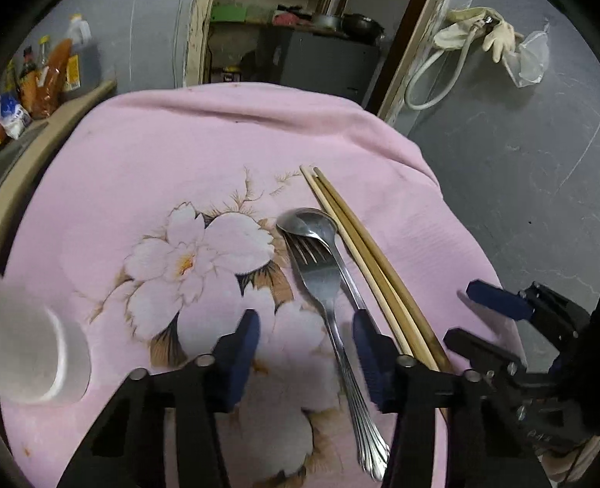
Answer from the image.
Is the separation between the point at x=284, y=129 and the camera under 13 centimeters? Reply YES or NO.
NO
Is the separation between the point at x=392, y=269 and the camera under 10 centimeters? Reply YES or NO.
NO
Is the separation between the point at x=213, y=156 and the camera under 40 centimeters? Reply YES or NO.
YES
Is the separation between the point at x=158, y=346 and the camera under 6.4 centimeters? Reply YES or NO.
NO
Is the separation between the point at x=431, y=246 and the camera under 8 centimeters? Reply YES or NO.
NO
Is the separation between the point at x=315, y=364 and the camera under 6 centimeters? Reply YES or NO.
NO
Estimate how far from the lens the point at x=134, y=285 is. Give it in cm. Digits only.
11.4
